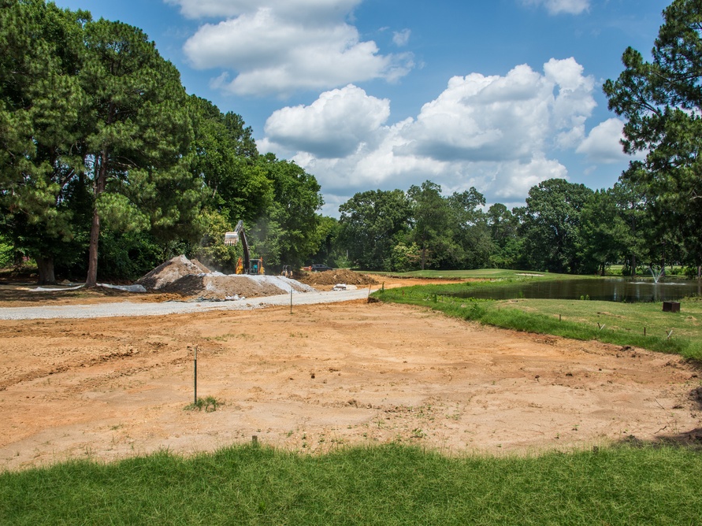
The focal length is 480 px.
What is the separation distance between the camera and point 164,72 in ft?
104

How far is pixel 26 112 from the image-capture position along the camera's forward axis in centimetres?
2454

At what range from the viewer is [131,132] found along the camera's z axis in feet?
93.2

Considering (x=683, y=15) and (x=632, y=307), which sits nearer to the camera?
(x=632, y=307)

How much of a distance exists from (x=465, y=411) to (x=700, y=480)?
4.23 metres

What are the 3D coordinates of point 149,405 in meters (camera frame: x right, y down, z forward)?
(-3.86, 2.74, 9.28)

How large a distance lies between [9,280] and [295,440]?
3600 cm

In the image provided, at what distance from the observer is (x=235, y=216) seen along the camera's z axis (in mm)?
48153

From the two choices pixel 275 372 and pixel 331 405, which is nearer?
pixel 331 405

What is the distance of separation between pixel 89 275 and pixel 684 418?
30328 mm

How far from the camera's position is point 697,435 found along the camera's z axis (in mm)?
7335

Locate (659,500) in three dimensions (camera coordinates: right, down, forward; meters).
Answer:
(3.10, 2.38, 4.84)

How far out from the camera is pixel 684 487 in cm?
506

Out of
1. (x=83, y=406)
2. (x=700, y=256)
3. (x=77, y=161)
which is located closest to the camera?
(x=83, y=406)

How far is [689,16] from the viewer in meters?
28.0

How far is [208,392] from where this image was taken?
10273mm

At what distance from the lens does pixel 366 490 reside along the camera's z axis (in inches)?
204

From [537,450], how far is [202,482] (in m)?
4.57

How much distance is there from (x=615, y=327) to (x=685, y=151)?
598 inches

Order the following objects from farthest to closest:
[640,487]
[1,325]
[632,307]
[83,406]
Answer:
1. [632,307]
2. [1,325]
3. [83,406]
4. [640,487]

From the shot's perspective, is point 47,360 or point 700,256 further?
point 700,256

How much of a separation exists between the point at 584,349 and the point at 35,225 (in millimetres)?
29539

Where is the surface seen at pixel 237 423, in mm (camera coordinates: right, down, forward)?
(-1919, 2713, 8192)
